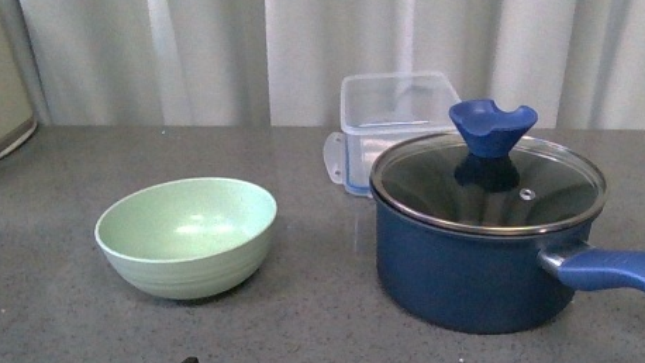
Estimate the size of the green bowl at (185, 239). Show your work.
Real size ≈ 12.5 cm
Edge pixels: (96, 238), (269, 238)
Size in the image = 269 - 96 = 173 px
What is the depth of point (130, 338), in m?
0.393
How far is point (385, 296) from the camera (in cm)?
43.7
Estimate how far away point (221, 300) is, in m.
0.431
